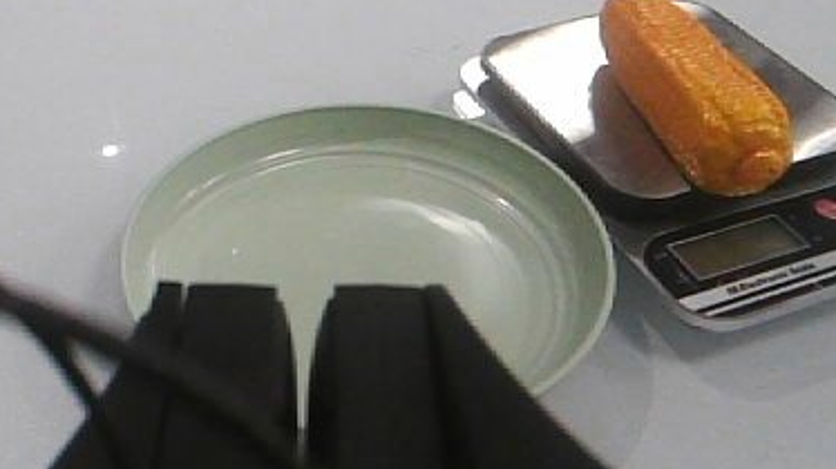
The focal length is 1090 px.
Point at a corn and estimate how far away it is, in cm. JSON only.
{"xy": [723, 126], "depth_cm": 43.9}
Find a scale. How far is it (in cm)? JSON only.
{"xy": [734, 264], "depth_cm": 44.1}
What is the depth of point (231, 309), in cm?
10.6
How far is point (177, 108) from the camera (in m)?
0.58
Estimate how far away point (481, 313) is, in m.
0.44
